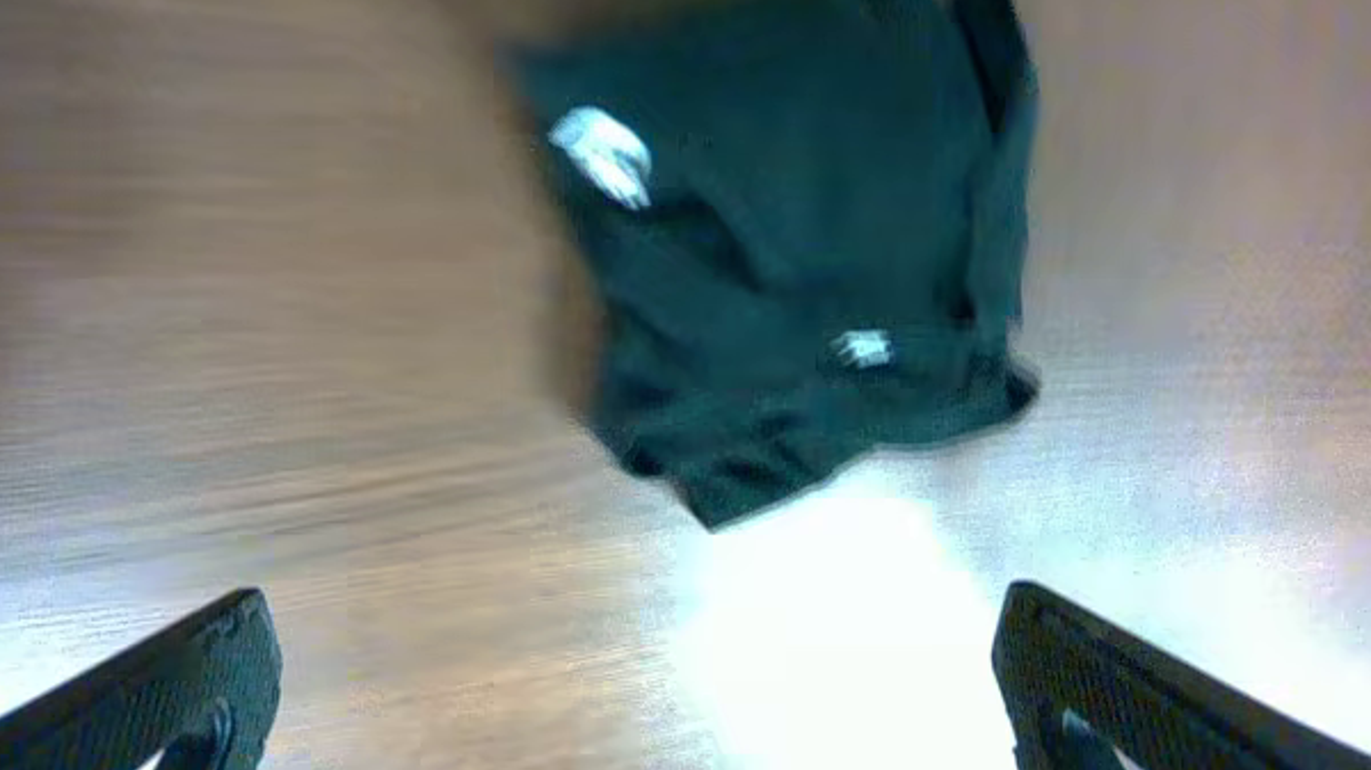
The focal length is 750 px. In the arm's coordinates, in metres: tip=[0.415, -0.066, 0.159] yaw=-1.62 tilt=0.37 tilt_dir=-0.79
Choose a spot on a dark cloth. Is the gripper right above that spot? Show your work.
Dark cloth: at (826, 101)
Where the gripper would land: (514, 371)
Error right in the image ≈ 0.088 m
Error up in the image ≈ 0.087 m
Image right, in the arm's axes = (cos(yaw), sin(yaw)) = (cos(-1.62), sin(-1.62)) = (-0.049, -0.999)
Image up, in the arm's axes = (-sin(yaw), cos(yaw)) = (0.999, -0.049)
Move = error right × image right + error up × image up = 0.088 × (-0.049, -0.999) + 0.087 × (0.999, -0.049) = (0.083, -0.092) m
Goal = tip + move = (0.415, -0.066) + (0.083, -0.092) = (0.498, -0.158) m
Distance to move = √(0.083² + (-0.092)²) = 0.124 m
Lined up (within 0.02 m)? 0.124 ≥ 0.02, so no
